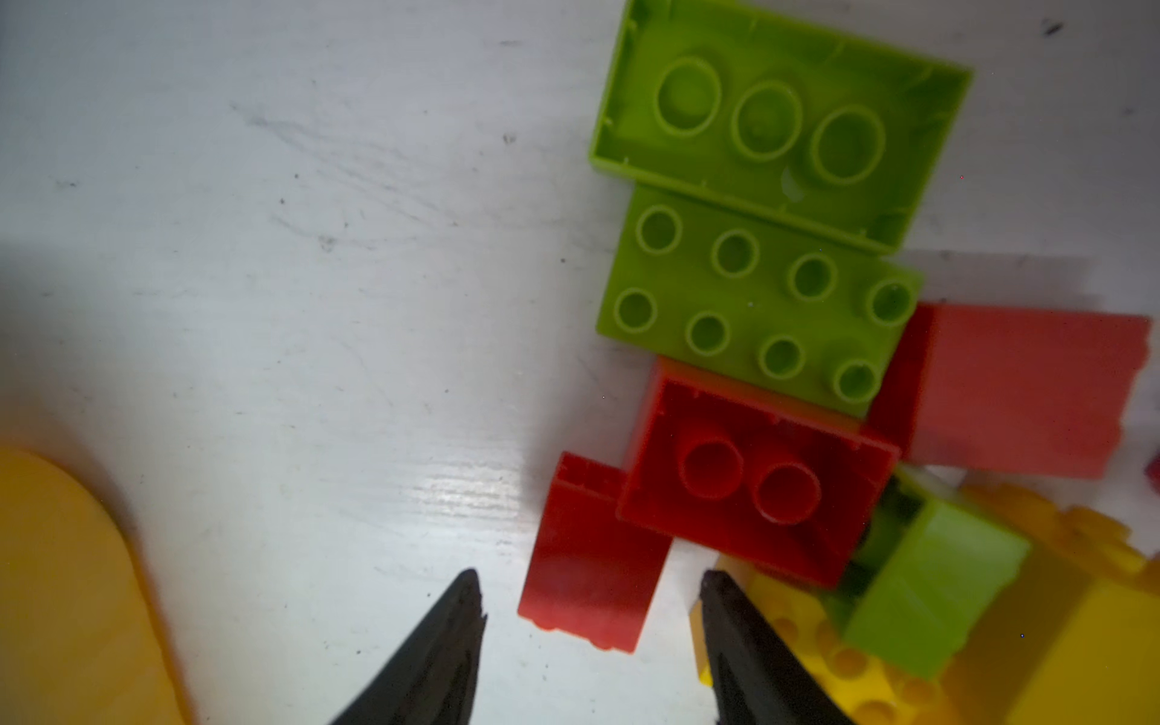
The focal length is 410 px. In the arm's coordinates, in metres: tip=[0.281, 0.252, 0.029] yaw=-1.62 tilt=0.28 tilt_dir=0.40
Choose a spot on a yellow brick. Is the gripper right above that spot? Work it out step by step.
Yellow brick: at (790, 618)
Going straight down, the gripper lands at: (585, 573)
Offset right in the picture ≈ 0.047 m
Offset up in the picture ≈ -0.004 m
Picture right, in the arm's axes = (cos(yaw), sin(yaw)) = (cos(-1.62), sin(-1.62)) = (-0.049, -0.999)
Picture up, in the arm's axes = (-sin(yaw), cos(yaw)) = (0.999, -0.049)
Move = offset right · picture right + offset up · picture up = 0.047 · (-0.049, -0.999) + (-0.004) · (0.999, -0.049) = (-0.006, -0.047) m
Target = tip + move = (0.281, 0.252) + (-0.006, -0.047) = (0.275, 0.205) m
Length of the move = √((-0.006)² + (-0.047)²) = 0.047 m
Lined up (within 0.02 m)? 0.047 ≥ 0.02, so no
